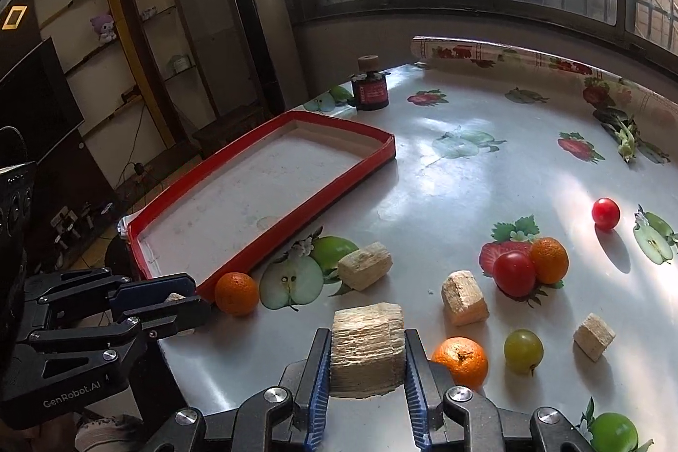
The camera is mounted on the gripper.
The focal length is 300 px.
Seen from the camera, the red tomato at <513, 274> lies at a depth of 194 millimetres.
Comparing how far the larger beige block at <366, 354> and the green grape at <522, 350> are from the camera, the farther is the green grape.
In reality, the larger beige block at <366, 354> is 27 millimetres wide.
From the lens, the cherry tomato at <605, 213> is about 215 millimetres away.
